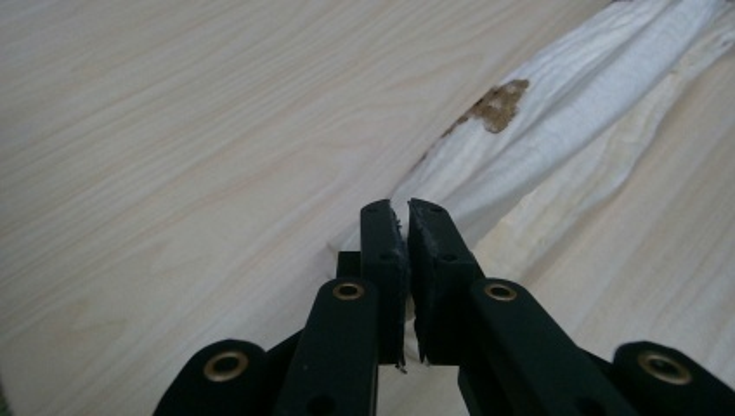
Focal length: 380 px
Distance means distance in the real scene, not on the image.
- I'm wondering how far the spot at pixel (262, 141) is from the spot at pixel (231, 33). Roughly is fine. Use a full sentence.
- Measured point to point, the spot at pixel (231, 33) and the spot at pixel (262, 141) are 4 in apart.
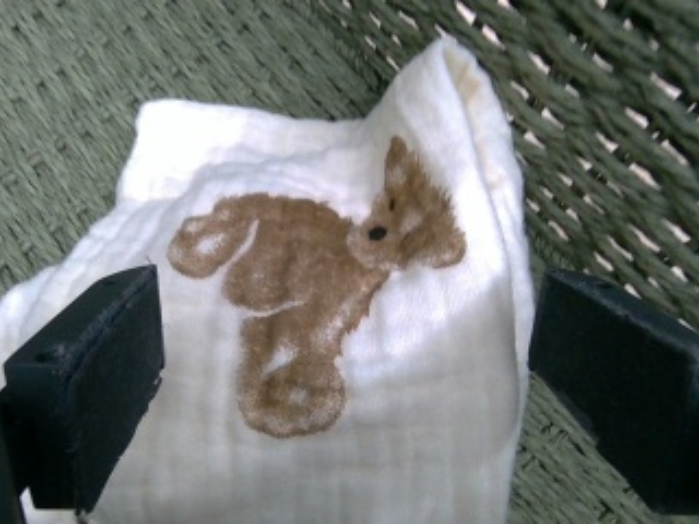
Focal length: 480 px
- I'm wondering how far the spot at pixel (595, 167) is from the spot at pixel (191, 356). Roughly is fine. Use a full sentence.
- Measured point to point, the spot at pixel (191, 356) and the spot at pixel (595, 167) are 5 in apart.
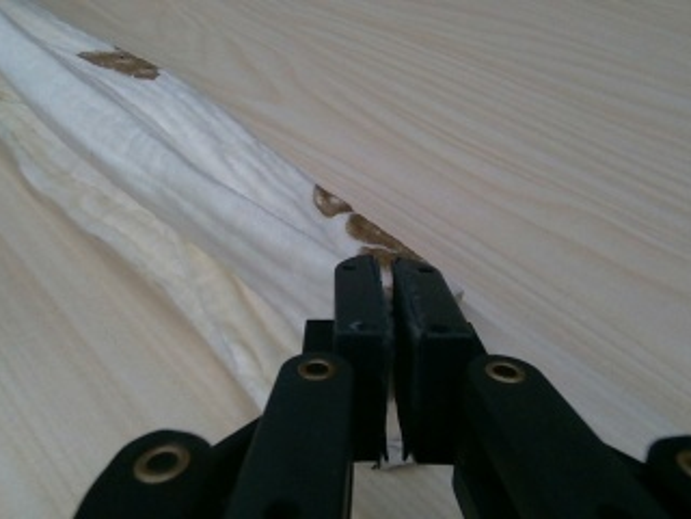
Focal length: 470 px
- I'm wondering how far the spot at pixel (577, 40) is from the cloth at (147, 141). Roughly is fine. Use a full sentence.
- Measured point to point, the cloth at (147, 141) and the spot at pixel (577, 40) are 9 in apart.
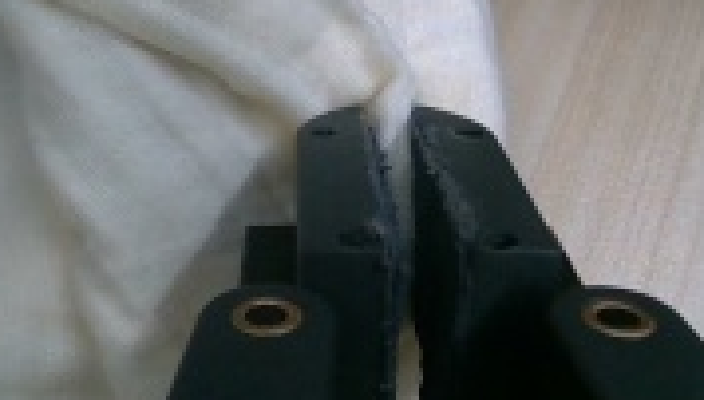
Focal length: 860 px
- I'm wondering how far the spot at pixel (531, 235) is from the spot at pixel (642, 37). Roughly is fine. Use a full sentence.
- Measured point to point, the spot at pixel (642, 37) and the spot at pixel (531, 235) are 4 in apart.
